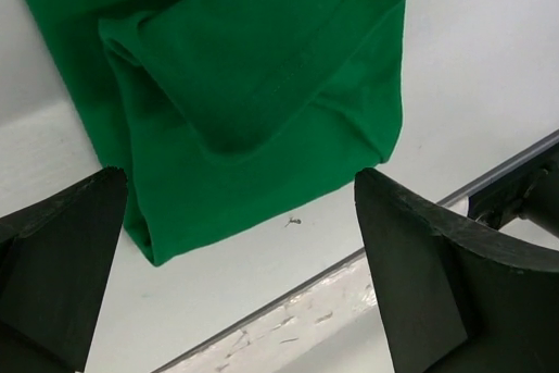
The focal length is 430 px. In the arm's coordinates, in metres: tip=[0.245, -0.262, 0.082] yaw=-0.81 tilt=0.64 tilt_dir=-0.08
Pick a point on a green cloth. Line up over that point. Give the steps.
Green cloth: pixel (216, 0)
Where the gripper would land: (225, 155)
Error right in the image: about 0.005 m, ignoring height (the point only appears left of the landing spot because of the viewpoint)
Error up in the image: about 0.055 m
Image right, in the arm's axes = (cos(yaw), sin(yaw)) = (cos(-0.81), sin(-0.81)) = (0.689, -0.724)
Image up, in the arm's axes = (-sin(yaw), cos(yaw)) = (0.724, 0.689)
Move = error right * image right + error up * image up = 0.005 * (0.689, -0.724) + 0.055 * (0.724, 0.689) = (0.043, 0.034) m
Target = tip + move = (0.245, -0.262) + (0.043, 0.034) = (0.288, -0.228) m
Distance to move = sqrt(0.043^2 + 0.034^2) = 0.055 m
Lined up before the move (within 0.02 m)? 0.055 >= 0.02, so no
